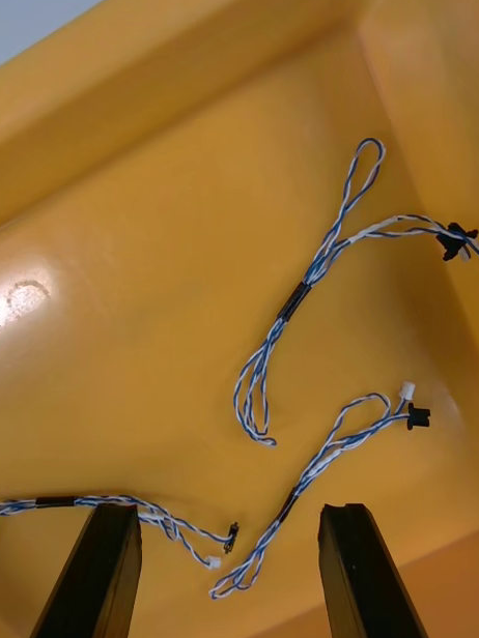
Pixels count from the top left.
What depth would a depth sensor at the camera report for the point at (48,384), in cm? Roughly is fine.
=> 19 cm
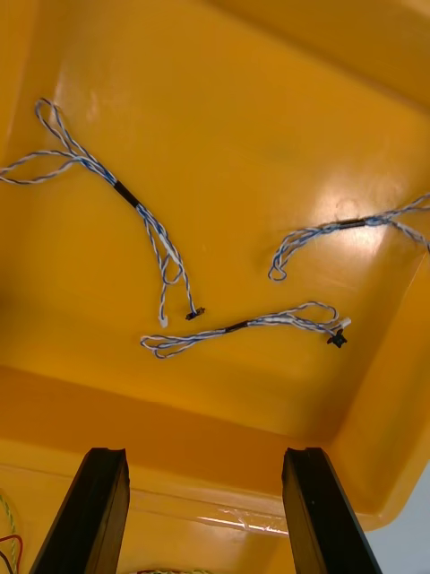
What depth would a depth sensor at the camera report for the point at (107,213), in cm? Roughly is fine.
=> 23 cm
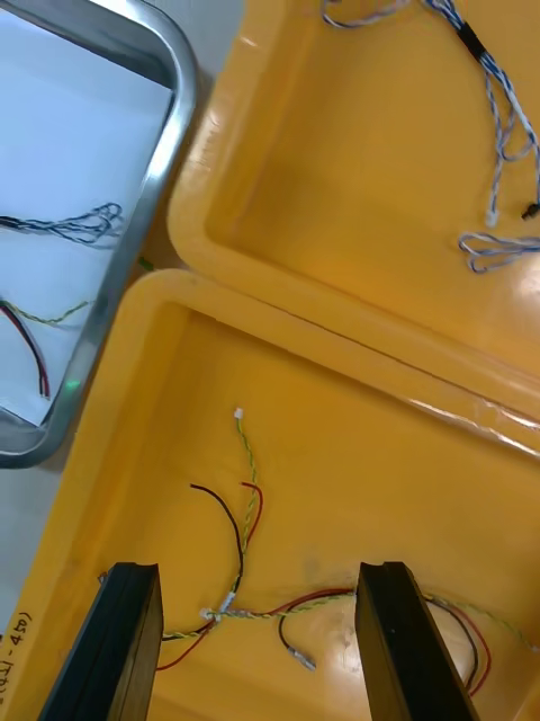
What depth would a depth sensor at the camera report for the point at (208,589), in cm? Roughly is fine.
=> 29 cm
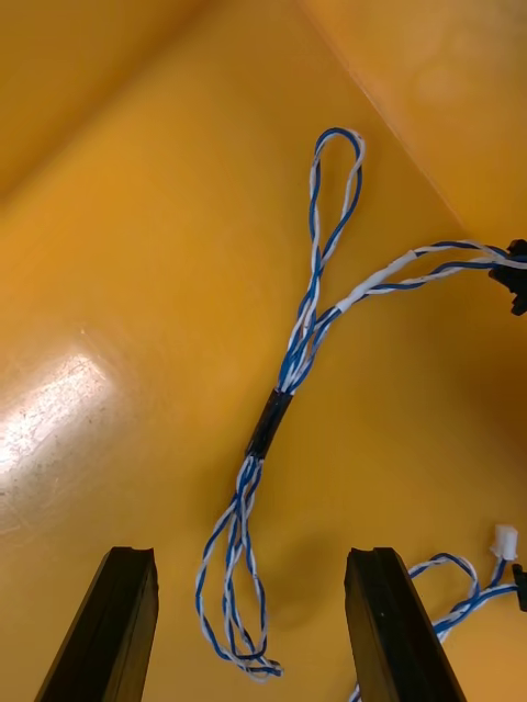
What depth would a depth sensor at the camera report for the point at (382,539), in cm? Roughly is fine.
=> 12 cm
